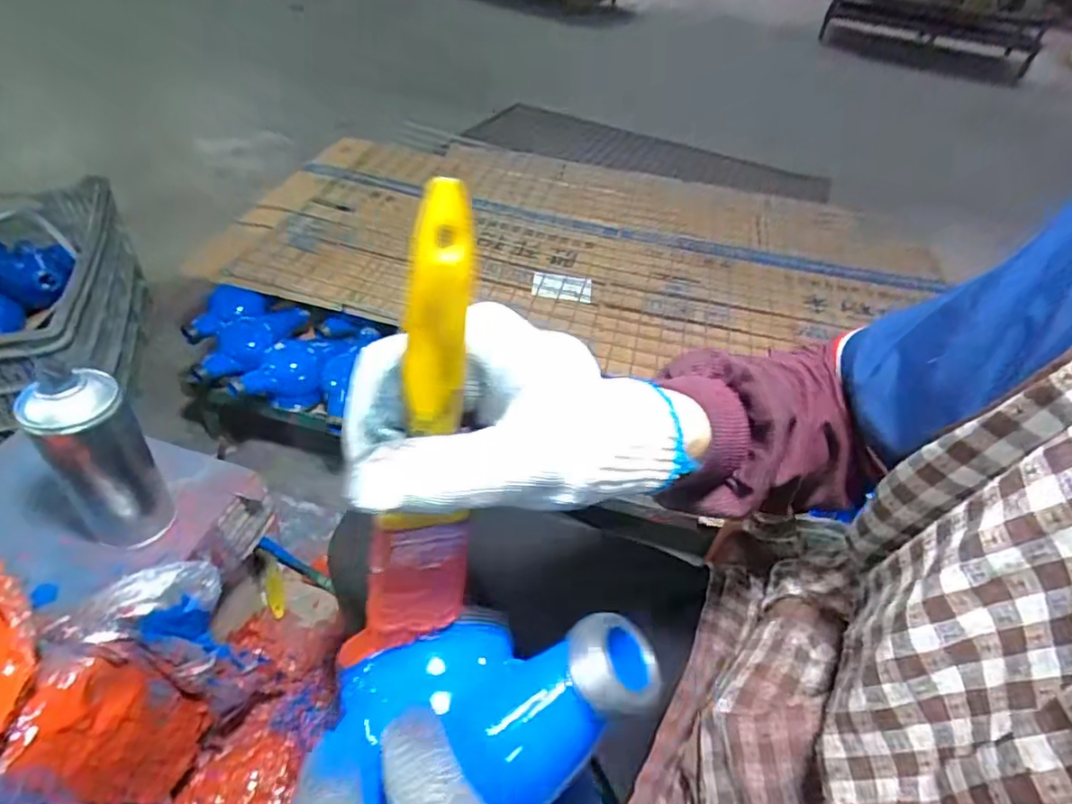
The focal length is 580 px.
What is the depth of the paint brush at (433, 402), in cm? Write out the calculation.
Opposite edges: (464, 183), (381, 652)
Physical span across the view ≈ 16.0 cm
Apparent span = sqrt((464 - 381)^2 + (652 - 183)^2) = 476 px
Depth = focal length * physical span / apparent span = 580 * 16.0 / 476 = 19.5 cm
